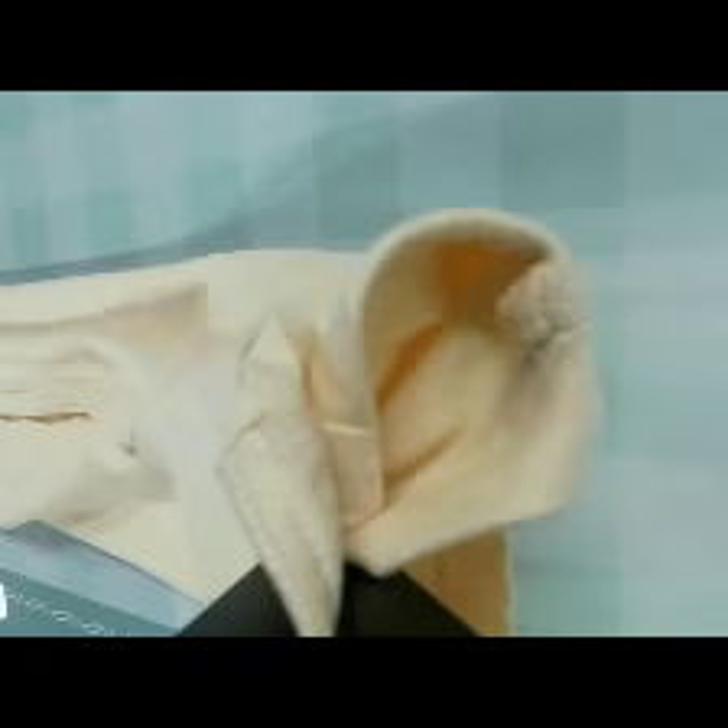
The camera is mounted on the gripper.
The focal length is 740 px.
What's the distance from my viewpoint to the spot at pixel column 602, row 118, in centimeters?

21 centimeters.

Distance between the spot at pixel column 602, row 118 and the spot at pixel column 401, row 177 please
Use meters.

0.07 meters.

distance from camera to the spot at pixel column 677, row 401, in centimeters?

22 centimeters.

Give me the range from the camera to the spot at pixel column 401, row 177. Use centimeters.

26 centimeters.

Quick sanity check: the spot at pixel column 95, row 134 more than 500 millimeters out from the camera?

No.

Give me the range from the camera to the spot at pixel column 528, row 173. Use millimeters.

231 millimeters.

